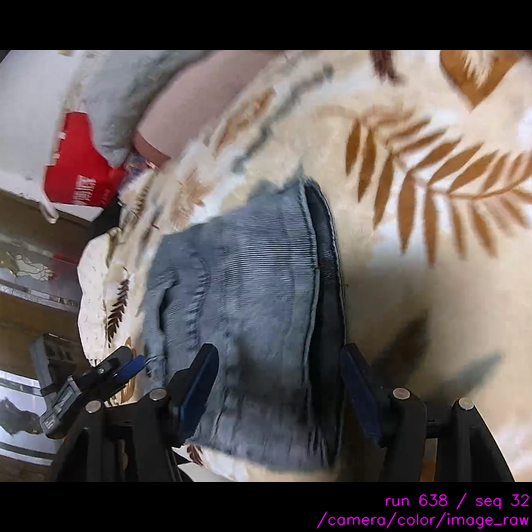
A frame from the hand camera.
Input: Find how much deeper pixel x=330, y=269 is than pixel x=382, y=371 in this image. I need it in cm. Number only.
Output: 3.4
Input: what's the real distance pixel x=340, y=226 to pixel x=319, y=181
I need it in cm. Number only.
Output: 4.2
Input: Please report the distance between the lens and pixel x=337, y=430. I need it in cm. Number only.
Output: 10.6
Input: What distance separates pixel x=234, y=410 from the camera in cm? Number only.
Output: 13.6
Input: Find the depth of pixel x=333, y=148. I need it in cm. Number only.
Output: 15.7
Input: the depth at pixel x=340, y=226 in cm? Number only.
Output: 15.0
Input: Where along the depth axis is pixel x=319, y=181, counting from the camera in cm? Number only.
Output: 16.8
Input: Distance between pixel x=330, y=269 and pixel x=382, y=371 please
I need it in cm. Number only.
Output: 6.8
